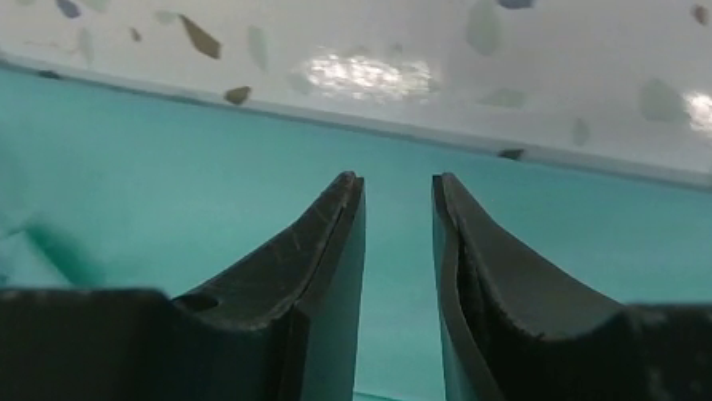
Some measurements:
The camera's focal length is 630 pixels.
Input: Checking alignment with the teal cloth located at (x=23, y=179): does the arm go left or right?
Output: left
